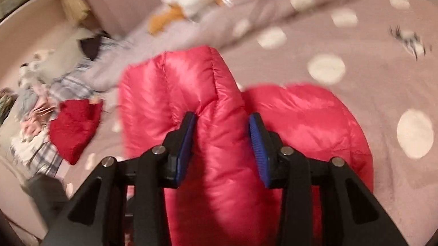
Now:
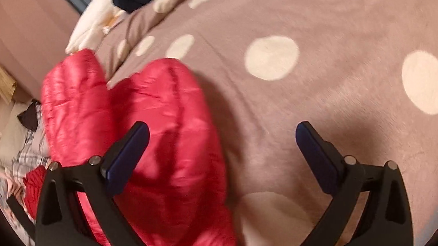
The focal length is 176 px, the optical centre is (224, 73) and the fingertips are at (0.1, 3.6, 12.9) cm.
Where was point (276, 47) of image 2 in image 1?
[420, 125]
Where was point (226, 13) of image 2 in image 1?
[379, 57]
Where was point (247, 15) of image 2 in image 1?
[399, 72]
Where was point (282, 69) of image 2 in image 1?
[421, 151]
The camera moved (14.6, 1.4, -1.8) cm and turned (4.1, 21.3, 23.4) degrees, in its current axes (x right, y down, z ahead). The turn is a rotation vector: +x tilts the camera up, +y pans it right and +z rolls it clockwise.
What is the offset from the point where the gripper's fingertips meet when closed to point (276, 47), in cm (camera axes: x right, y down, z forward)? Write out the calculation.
Match in image 1: (420, 125)
Lens distortion: too large to triangulate
Depth: about 21.0 cm
Right of the camera: about 6.5 cm
Down from the camera: about -3.3 cm
Offset = (right, down, depth) - fingertips = (6.5, -3.3, 21.0) - (0.1, 3.6, 12.9) = (6.4, -6.9, 8.1) cm
Would closing now pinch that exact spot? no
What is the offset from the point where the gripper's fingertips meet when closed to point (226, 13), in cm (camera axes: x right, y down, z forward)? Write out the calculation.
Match in image 1: (379, 57)
Lens distortion: too large to triangulate
Depth: about 31.5 cm
Right of the camera: about 0.4 cm
Down from the camera: about -11.2 cm
Offset = (right, down, depth) - fingertips = (0.4, -11.2, 31.5) - (0.1, 3.6, 12.9) = (0.3, -14.8, 18.6) cm
Would closing now pinch that exact spot? no
